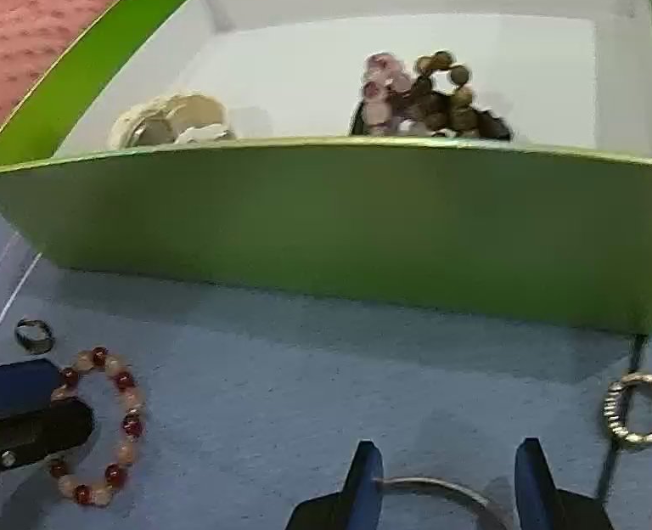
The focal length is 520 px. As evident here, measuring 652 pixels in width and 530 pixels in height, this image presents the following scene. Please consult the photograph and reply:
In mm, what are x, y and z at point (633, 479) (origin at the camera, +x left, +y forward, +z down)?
(-82, 115, 58)

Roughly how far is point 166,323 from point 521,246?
138 mm

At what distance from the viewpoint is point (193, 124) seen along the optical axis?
0.794 ft

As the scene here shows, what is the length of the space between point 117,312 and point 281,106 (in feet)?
0.417

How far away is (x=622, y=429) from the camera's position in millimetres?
120

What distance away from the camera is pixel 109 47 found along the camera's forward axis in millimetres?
260

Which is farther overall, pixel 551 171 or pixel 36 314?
pixel 36 314

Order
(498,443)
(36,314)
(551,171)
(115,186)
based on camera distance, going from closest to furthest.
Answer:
(551,171) → (498,443) → (115,186) → (36,314)

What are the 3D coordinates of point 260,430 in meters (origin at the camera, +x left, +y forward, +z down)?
(0.022, 0.161, 0.052)

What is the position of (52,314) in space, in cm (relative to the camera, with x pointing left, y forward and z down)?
(13.5, 23.0, 2.0)

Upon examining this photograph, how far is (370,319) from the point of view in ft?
0.562

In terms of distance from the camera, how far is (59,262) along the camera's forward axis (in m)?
0.240

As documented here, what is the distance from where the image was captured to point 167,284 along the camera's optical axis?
0.212 metres

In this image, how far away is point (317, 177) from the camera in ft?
0.416

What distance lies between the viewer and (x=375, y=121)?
163mm

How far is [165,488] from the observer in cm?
15.9

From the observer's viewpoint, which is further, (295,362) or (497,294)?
(295,362)

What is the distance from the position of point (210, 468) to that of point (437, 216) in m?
0.107

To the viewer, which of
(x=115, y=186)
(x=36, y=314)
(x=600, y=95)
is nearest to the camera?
(x=115, y=186)

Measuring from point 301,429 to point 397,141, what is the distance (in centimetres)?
9.3

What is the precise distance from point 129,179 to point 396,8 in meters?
0.202

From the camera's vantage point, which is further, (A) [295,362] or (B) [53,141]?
(B) [53,141]

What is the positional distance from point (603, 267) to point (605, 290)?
0.034 feet
